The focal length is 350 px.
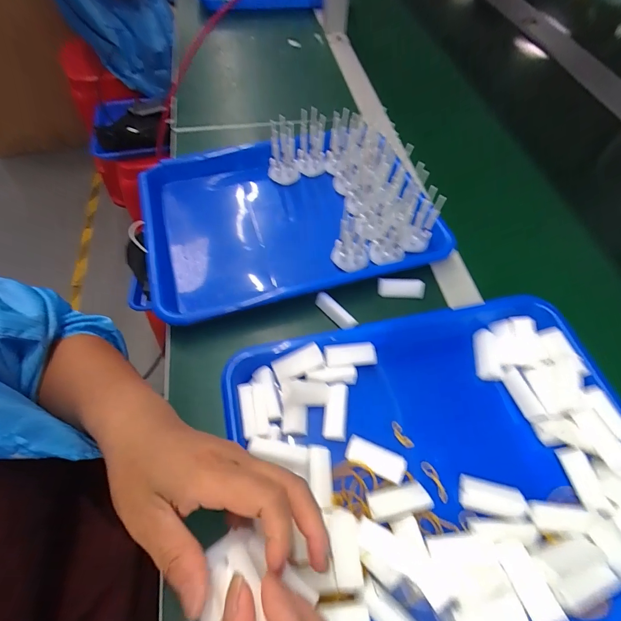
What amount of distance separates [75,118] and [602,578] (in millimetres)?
1599

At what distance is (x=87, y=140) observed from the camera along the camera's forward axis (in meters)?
1.23

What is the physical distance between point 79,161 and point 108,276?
0.42 m

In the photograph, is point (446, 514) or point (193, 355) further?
point (193, 355)

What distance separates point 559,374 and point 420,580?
21.7 cm

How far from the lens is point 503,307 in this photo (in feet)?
1.14

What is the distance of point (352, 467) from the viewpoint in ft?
0.94

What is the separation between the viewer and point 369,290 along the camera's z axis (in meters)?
0.38

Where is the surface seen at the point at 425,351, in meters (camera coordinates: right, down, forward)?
(0.112, 0.040, 0.341)

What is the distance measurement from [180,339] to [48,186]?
1.35m

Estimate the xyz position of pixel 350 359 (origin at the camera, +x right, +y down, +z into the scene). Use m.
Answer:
(0.037, 0.045, 0.324)

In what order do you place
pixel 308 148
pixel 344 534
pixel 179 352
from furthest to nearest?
pixel 308 148, pixel 179 352, pixel 344 534

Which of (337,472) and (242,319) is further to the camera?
(242,319)

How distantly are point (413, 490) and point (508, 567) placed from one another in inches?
2.93

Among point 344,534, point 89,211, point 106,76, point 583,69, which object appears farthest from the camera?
point 89,211

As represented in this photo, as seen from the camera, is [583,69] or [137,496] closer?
[137,496]

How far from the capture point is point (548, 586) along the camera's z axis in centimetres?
23.0

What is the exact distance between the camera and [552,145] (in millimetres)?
1059

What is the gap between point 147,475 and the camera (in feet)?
0.61

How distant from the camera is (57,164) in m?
1.29

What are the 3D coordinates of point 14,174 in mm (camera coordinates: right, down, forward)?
(-1103, -508, 1298)

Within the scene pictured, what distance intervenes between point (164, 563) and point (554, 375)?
1.115ft

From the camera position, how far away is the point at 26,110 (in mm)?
1237
